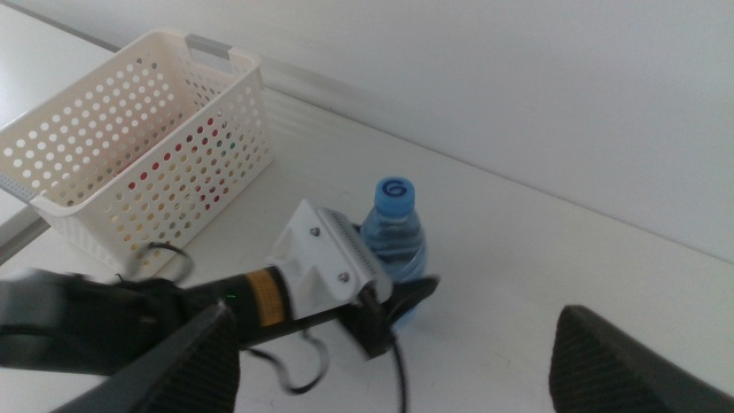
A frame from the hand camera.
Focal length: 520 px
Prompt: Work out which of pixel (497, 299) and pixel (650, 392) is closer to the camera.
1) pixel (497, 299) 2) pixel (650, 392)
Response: 2

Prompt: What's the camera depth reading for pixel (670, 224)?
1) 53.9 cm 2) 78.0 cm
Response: 1

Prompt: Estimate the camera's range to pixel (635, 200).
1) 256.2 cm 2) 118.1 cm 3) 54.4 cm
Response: 3

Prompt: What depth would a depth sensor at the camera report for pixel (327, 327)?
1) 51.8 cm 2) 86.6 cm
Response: 1

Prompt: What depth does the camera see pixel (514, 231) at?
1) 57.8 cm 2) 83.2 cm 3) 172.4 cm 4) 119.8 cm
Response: 1

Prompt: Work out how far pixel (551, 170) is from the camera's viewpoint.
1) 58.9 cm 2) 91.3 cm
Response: 1

